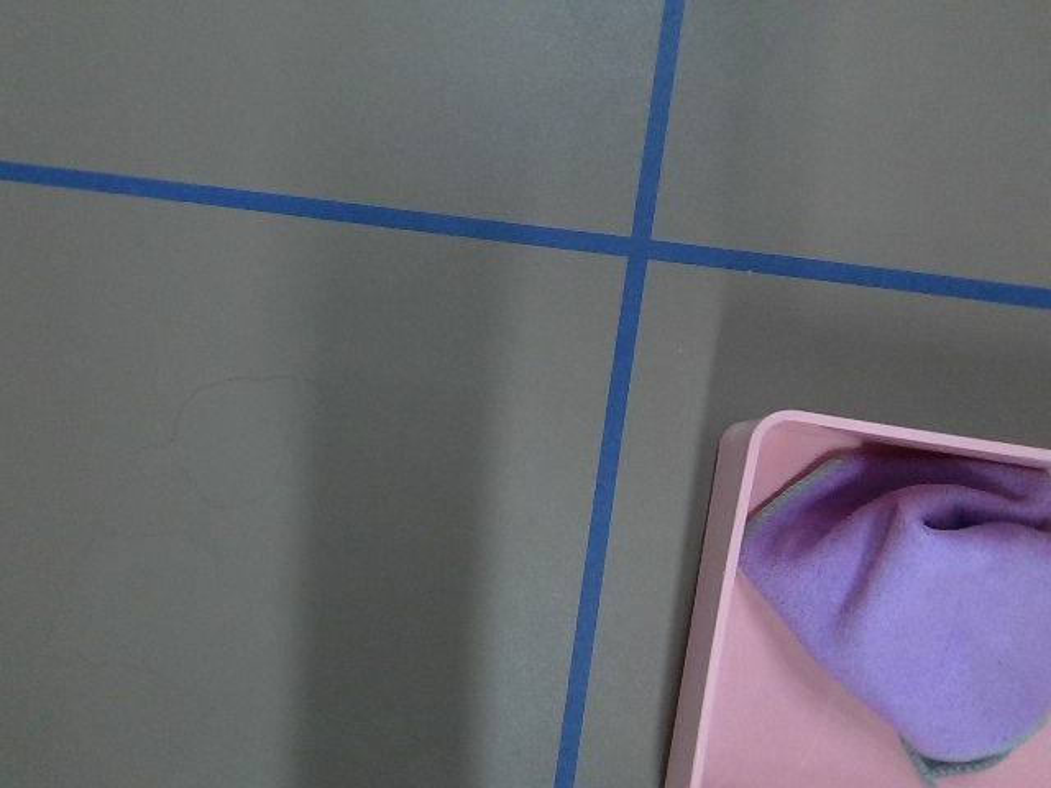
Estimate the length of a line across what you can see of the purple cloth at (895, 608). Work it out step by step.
Actual size ≈ 12.5 cm
Edges: (895, 453), (895, 728)
Size in pixels = 728 - 453 = 275 px
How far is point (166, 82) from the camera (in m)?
0.399
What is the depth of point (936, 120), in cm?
37.7
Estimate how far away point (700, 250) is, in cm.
38.4
